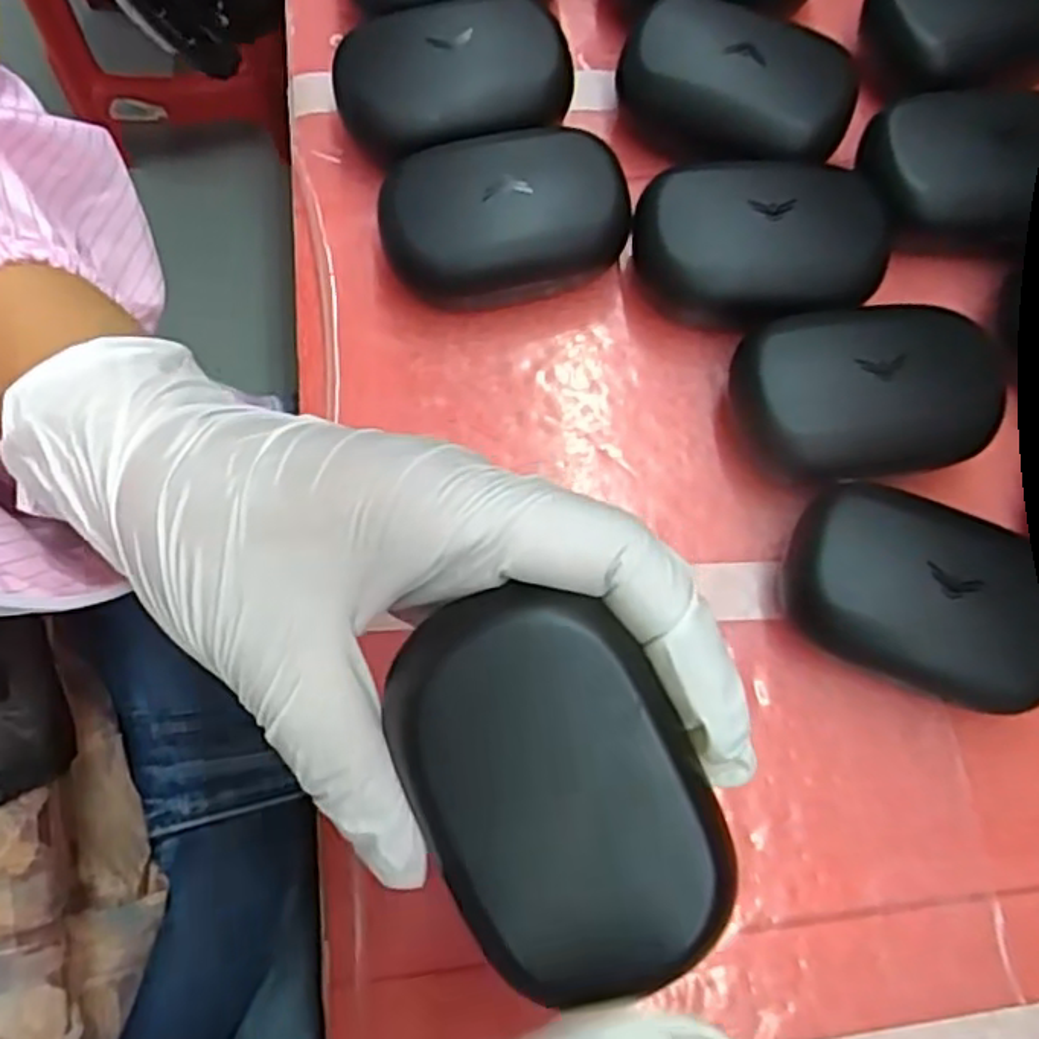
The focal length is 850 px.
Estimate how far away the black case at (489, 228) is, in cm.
30.4
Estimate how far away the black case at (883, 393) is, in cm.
28.7
